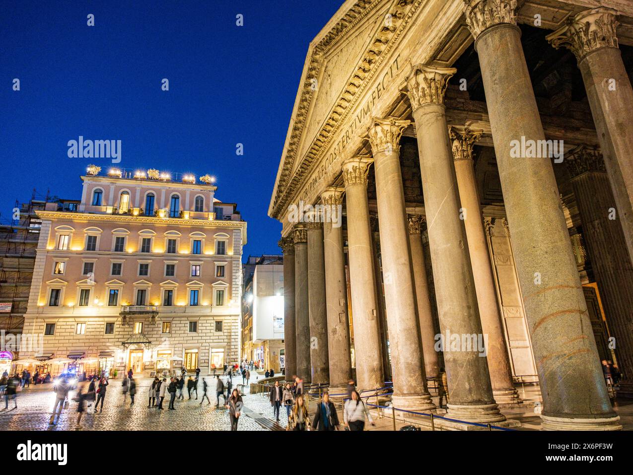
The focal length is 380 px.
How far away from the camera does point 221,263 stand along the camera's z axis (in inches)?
1722

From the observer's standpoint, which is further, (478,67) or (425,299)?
(425,299)

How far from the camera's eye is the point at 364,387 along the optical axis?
12656mm

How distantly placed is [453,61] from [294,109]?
1027cm

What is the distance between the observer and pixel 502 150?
273 inches

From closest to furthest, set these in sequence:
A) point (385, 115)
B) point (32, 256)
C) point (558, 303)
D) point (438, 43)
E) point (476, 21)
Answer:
1. point (558, 303)
2. point (476, 21)
3. point (438, 43)
4. point (385, 115)
5. point (32, 256)

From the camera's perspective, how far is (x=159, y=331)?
40.0m

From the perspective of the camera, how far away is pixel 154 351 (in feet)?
128

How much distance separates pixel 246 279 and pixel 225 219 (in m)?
30.6

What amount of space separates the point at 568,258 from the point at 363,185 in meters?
8.83

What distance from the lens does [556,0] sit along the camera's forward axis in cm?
813

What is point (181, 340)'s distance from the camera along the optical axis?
4034cm

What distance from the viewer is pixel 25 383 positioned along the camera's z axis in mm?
30595

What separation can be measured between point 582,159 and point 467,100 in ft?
15.3

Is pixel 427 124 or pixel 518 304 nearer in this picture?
pixel 427 124

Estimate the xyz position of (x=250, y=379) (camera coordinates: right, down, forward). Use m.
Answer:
(-6.21, 13.36, 35.82)

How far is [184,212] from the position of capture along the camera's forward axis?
146ft

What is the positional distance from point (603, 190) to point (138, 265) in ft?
135

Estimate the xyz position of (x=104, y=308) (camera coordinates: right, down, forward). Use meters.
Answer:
(-22.04, 7.41, 39.55)

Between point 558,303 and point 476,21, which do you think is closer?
point 558,303

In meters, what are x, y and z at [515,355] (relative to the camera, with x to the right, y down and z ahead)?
(8.72, 5.18, 16.81)

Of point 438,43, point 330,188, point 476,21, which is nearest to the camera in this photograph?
point 476,21

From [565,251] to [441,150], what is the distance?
419 cm
